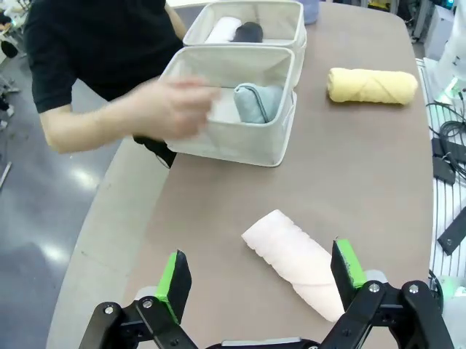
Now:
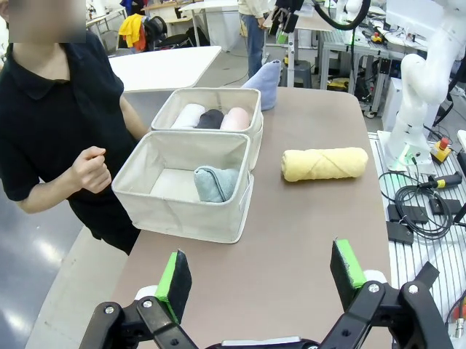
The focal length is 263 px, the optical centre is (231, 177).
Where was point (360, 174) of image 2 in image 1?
[409, 102]
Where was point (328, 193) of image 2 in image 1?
[375, 118]
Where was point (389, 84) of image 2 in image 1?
[432, 11]
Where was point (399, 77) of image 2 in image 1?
[443, 6]
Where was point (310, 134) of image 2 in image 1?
[356, 53]
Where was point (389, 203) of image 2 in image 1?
[434, 136]
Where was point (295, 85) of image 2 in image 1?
[334, 1]
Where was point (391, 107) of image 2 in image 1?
[434, 35]
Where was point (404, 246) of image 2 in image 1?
[445, 185]
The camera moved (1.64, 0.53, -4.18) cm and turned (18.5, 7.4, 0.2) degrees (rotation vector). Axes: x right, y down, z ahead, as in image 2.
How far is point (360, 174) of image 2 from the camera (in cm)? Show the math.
In image 1: (409, 102)
Lens distortion: too large to triangulate
Depth ≈ 65.5 cm
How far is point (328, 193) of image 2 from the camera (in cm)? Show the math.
In image 1: (375, 118)
Lens distortion: too large to triangulate
Depth ≈ 64.7 cm
